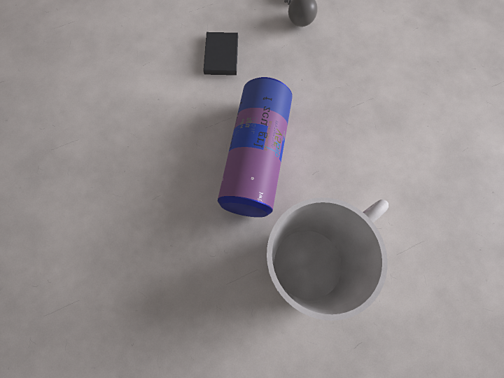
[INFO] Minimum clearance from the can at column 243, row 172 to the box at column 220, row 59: 4.0 centimetres
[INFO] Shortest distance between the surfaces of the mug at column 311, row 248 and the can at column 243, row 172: 1.8 centimetres
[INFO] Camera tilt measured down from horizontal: 72°
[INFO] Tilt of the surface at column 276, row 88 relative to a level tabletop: 21°
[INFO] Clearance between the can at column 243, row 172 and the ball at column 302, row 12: 11.0 centimetres
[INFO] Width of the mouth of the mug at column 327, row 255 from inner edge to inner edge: 8.0 centimetres
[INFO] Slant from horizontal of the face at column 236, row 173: 26°
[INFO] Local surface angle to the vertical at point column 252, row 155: 88°
